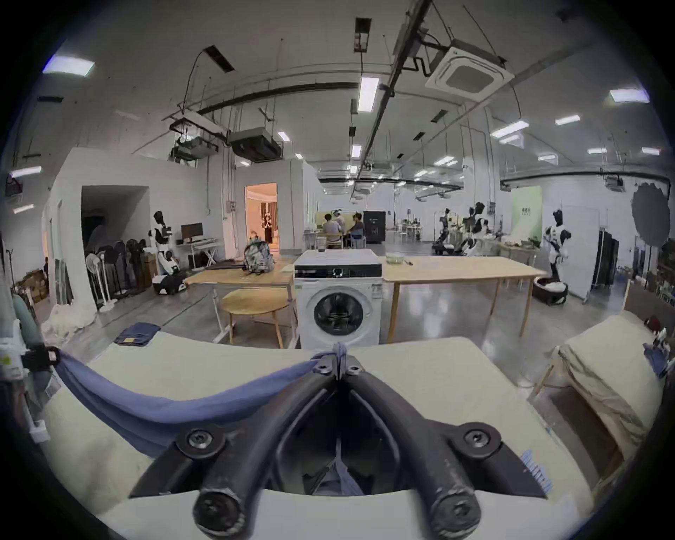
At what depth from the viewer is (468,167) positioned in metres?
5.06

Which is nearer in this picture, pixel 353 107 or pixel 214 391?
pixel 214 391

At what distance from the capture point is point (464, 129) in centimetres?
462.6

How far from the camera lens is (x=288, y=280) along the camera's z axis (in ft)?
4.46

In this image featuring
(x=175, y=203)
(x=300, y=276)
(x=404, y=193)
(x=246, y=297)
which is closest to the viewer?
(x=300, y=276)

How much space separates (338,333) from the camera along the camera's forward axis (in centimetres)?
144.3

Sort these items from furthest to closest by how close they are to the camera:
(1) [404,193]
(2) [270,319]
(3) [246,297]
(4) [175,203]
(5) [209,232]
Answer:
(1) [404,193]
(5) [209,232]
(4) [175,203]
(2) [270,319]
(3) [246,297]

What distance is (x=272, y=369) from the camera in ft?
2.42

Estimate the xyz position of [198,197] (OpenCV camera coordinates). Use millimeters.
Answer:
(-4305, -2269, 4965)

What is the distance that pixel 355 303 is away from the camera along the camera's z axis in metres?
1.37

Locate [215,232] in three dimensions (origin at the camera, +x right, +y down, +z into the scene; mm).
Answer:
(-3765, -1166, 5392)

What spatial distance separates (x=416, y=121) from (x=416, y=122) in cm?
14.3

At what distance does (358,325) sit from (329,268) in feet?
1.59

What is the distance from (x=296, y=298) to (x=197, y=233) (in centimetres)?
516.0

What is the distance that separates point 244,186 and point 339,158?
4214mm

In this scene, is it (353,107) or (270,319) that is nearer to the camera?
(270,319)

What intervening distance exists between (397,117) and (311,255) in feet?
25.62

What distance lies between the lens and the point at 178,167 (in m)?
4.00

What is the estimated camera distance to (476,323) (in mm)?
2028

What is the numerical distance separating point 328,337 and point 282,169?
5957 millimetres

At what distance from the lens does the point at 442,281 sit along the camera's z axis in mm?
1288

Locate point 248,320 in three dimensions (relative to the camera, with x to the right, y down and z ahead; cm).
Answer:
(-106.8, 60.9, 221.4)

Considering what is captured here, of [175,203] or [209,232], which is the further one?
[209,232]
